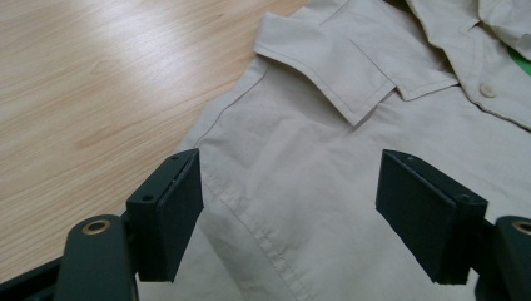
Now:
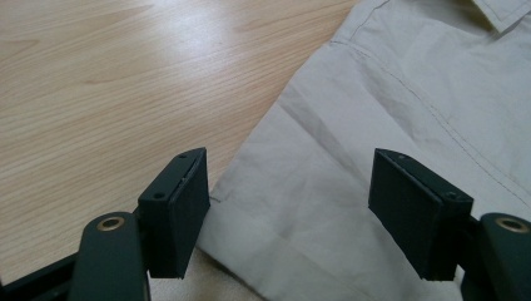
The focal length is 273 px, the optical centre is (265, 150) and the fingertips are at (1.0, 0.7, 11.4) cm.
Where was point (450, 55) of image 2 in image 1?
[306, 155]
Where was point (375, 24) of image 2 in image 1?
[219, 132]
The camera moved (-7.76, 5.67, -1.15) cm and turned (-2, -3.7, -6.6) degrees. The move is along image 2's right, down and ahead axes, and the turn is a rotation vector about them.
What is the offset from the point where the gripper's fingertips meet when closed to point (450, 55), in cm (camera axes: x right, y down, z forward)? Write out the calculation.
Match in image 1: (306, 155)
Lens distortion: small
With the camera's turn undone = (306, 155) rotated by (2, 3.7, 6.6) degrees = (324, 151)
Parallax in x = 324 − 450 = -126 px
Pixels from centre = 324 − 265 = 59 px
Depth = (focal length × move right − pixels from centre × move ahead) ÷ parallax = (273 × (-7.76) − 59 × (-1.15)) ÷ (-126) = (-2118.48 − (-67.85)) ÷ (-126) = -2050.63 ÷ (-126) = 16.3 cm
Right of the camera ≈ 11.2 cm
Down from the camera ≈ -5.7 cm
Offset = (right, down, depth) − fingertips = (11.2, -5.7, 16.3) − (1.0, 0.7, 11.4) = (10.2, -6.4, 4.9) cm
If I closed now, would that point be between the fingertips? no
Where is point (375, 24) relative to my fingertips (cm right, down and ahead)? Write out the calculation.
Match in image 1: (219, 132)
Lens distortion: small
With the camera's turn undone = (219, 132) rotated by (2, 3.7, 6.6) degrees = (240, 118)
Parallax in x = 240 − 375 = -135 px
Pixels from centre = 240 − 265 = -25 px
Depth = (focal length × move right − pixels from centre × move ahead) ÷ parallax = (273 × (-7.76) − (-25) × (-1.15)) ÷ (-135) = (-2118.48 − 28.75) ÷ (-135) = -2147.23 ÷ (-135) = 15.9 cm
Right of the camera = (x − centre x) × depth ÷ focal length = (375 − 265) × 15.9 ÷ 273 = 6.4 cm
Down from the camera = (y − centre y) × depth ÷ focal length = (24 − 150) × 15.9 ÷ 273 = -7.3 cm
Offset = (right, down, depth) − fingertips = (6.4, -7.3, 15.9) − (1.0, 0.7, 11.4) = (5.4, -8.0, 4.5) cm
If I closed now, would that point be between the fingertips? no
